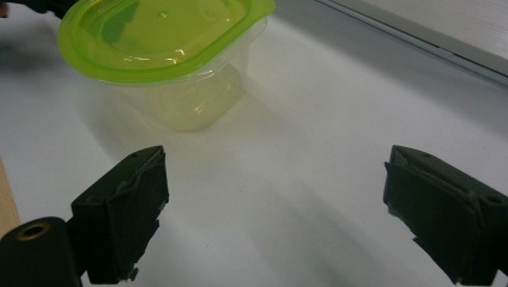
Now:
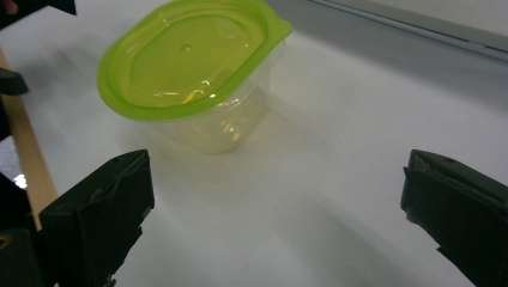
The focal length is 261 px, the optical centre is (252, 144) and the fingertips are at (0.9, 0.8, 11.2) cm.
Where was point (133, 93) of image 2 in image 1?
[101, 55]
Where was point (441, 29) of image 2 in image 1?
[416, 32]
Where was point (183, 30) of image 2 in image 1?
out of view
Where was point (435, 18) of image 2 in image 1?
[411, 21]
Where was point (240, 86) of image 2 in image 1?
[216, 57]
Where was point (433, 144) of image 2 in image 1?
[403, 139]
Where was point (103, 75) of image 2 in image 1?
[68, 33]
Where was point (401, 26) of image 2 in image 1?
[380, 26]
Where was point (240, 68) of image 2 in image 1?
[219, 38]
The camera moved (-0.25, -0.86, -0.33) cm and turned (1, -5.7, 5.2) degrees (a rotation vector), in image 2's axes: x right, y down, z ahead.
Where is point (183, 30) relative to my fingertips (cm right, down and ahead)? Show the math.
In image 1: out of view, so can't triangulate
Depth ≈ 16.2 cm
Right of the camera = (x - centre x) × depth / focal length = (183 - 252) × 16.2 / 261 = -4.3 cm
Down from the camera = (y - centre y) × depth / focal length = (30 - 144) × 16.2 / 261 = -7.1 cm
From the fingertips = (right, down, depth) - fingertips = (-4.3, -7.1, 16.2) - (0.9, 0.8, 11.2) = (-5.2, -7.9, 5.0) cm
Between the fingers? no
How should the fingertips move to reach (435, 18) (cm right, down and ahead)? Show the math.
In image 1: (411, 21)
Lens distortion: small
Corrected for the turn = (411, 21) rotated by (-1, 5.7, -5.2) degrees = (435, 3)
Parallax in y = 3 - 18 = -15 px
Pixels from centre = 3 - 144 = -141 px
Depth = (focal length × move down - pixels from centre × move ahead) / parallax = (261 × (-0.86) - (-141) × (-0.33)) / (-15) = (-224.46 - 46.53) / (-15) = -270.99 / (-15) = 18.1 cm
Right of the camera = (x - centre x) × depth / focal length = (435 - 252) × 18.1 / 261 = 12.7 cm
Down from the camera = (y - centre y) × depth / focal length = (18 - 144) × 18.1 / 261 = -8.7 cm
From the fingertips = (right, down, depth) - fingertips = (12.7, -8.7, 18.1) - (0.9, 0.8, 11.2) = (11.8, -9.5, 6.9) cm
Between the fingers? no
